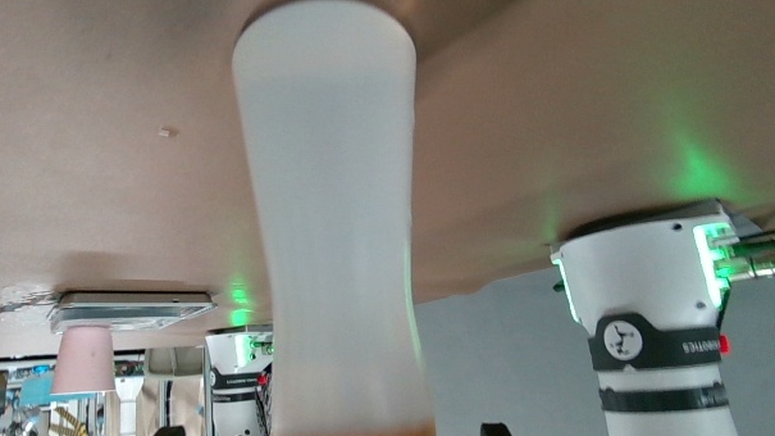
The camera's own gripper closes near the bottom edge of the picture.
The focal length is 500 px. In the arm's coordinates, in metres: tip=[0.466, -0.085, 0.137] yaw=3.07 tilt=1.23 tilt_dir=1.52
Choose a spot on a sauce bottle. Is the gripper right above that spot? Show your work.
Sauce bottle: pixel (332, 248)
Where the gripper would land: (314, 55)
Error right in the picture ≈ 0.004 m
Error up in the picture ≈ 0.024 m (as if seen from straight overhead; perspective puts the point's pixel below the landing spot)
Picture right, in the arm's axes = (cos(yaw), sin(yaw)) = (cos(3.07), sin(3.07)) = (-0.997, 0.072)
Picture up, in the arm's axes = (-sin(yaw), cos(yaw)) = (-0.072, -0.997)
Move = error right × picture right + error up × picture up = 0.004 × (-0.997, 0.072) + 0.024 × (-0.072, -0.997) = (-0.006, -0.024) m
Goal = tip + move = (0.466, -0.085) + (-0.006, -0.024) = (0.460, -0.109) m
Length of the move = √((-0.006)² + (-0.024)²) = 0.025 m
Lined up (within 0.02 m)? 0.025 ≥ 0.02, so no
